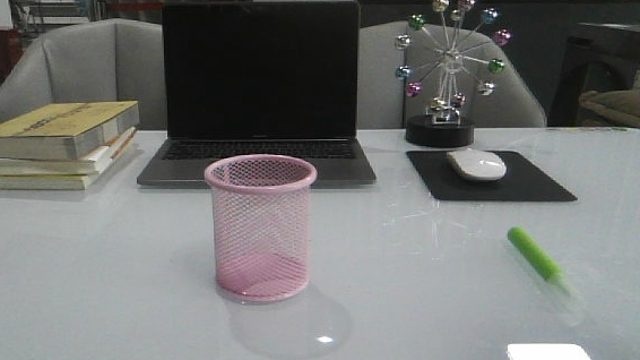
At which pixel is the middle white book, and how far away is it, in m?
(88, 164), 0.697 m
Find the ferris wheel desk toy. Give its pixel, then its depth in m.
(439, 123), 0.877 m
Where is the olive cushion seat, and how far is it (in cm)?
(622, 106), 156.1 cm
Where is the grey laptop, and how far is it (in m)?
(267, 76), 0.864 m
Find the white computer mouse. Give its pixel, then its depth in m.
(469, 163), 0.706 m
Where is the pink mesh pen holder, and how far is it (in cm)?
(261, 199), 41.3 cm
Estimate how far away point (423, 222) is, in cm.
60.0
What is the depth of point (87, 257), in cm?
53.4
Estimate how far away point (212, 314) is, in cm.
44.2
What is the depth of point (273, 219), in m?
0.421
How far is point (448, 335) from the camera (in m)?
0.412
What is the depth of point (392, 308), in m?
0.446
